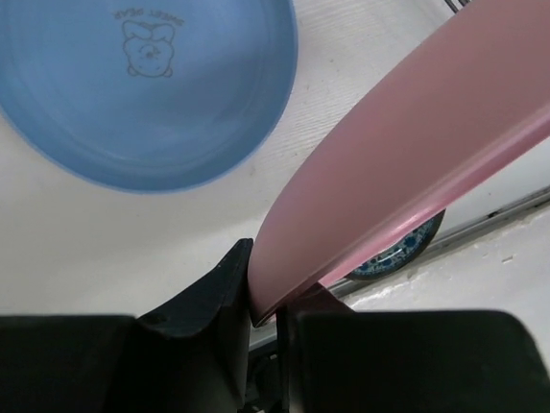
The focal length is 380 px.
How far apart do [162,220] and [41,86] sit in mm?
133

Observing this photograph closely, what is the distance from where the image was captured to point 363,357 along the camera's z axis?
0.03 metres

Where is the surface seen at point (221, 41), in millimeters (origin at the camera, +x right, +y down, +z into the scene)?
(-39, -121, 275)

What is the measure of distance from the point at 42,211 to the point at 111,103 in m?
0.10

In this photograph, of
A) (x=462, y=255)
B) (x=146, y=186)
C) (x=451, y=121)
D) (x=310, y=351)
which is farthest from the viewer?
(x=462, y=255)

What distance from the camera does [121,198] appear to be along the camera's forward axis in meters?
0.31

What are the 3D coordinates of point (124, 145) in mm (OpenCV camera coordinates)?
(-113, -46, 280)

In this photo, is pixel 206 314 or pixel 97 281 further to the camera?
pixel 97 281

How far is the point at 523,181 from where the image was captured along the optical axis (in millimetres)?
446

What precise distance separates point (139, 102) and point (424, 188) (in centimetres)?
25.7

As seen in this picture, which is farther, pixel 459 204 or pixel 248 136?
pixel 459 204

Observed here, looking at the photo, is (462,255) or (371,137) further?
(462,255)

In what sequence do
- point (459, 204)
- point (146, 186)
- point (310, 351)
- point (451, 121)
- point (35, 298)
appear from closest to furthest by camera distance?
point (310, 351) < point (451, 121) < point (146, 186) < point (35, 298) < point (459, 204)

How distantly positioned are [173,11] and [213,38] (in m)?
0.03

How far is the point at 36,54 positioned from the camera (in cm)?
24.5

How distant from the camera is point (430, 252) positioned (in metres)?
0.45

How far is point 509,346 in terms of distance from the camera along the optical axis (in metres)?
0.03

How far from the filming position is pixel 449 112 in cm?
6.1

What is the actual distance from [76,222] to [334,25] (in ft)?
0.86

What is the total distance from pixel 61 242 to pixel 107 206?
49 mm

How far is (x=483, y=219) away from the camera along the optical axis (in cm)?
45.4

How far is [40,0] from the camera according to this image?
235mm

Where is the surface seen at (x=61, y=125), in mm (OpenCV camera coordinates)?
(-147, -56, 257)
